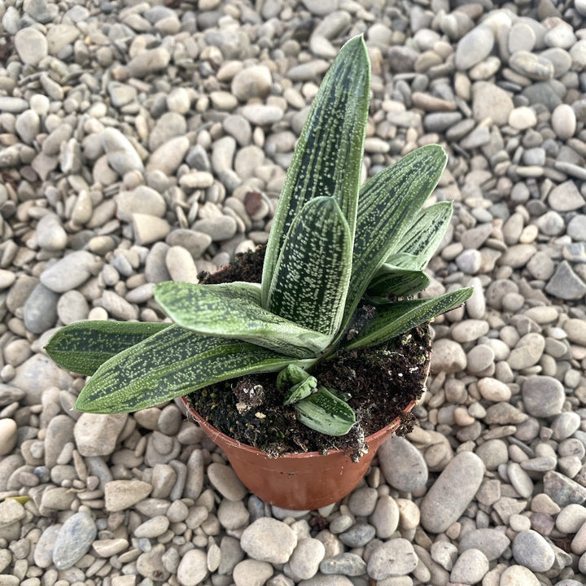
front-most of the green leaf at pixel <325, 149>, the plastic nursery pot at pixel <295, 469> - The green leaf.
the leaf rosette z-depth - 29.1 cm.
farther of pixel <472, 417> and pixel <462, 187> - Pixel <462, 187>.
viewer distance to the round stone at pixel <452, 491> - 38.6 cm.
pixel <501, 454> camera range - 39.8 cm.
